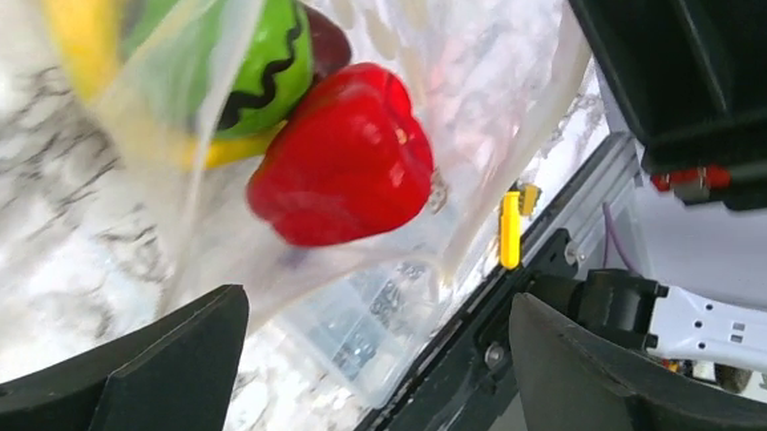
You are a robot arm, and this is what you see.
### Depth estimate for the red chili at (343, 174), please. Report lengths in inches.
The depth is 8.6in.

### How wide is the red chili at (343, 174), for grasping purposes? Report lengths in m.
Just about 0.089m.

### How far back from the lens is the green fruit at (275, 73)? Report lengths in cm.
Roughly 21.1cm from the viewpoint.

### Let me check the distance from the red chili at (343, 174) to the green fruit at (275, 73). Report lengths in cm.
Roughly 4.9cm.

